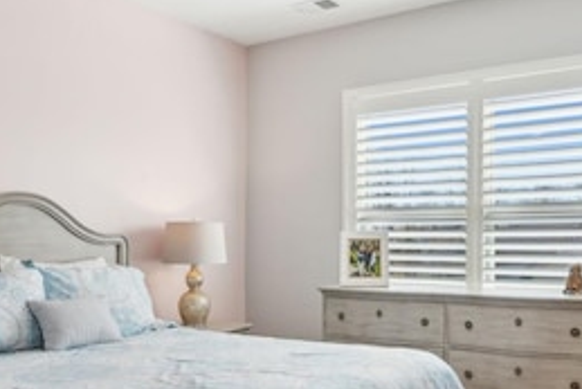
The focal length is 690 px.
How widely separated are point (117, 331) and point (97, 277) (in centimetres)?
36

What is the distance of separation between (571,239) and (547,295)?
407mm

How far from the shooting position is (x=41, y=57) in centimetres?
386

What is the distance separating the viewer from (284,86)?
5.01m

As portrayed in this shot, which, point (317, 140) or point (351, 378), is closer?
point (351, 378)

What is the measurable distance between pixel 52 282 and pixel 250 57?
253 cm

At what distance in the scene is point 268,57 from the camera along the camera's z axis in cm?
513

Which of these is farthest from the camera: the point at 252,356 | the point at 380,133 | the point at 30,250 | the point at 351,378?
the point at 380,133

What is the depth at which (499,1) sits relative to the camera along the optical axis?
4.05 m

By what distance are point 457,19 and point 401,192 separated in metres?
1.11

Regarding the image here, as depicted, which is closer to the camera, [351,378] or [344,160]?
[351,378]

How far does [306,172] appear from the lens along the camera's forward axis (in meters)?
4.84

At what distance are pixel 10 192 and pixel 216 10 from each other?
1709 millimetres

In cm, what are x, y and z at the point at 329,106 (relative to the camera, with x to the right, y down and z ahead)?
(28, -58, 476)

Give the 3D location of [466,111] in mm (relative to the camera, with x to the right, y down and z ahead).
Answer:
(1065, -494, 4139)

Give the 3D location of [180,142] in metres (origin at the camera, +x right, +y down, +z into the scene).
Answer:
(-0.70, -0.32, 4.66)

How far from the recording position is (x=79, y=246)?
3.86 metres

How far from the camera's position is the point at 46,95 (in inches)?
152

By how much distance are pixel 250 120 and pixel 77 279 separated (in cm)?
217

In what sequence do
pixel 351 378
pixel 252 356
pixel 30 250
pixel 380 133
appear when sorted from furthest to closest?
1. pixel 380 133
2. pixel 30 250
3. pixel 252 356
4. pixel 351 378

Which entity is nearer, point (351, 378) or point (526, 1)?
point (351, 378)

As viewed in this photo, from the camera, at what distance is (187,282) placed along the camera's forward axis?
170 inches

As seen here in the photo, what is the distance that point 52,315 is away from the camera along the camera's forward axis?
2974 millimetres
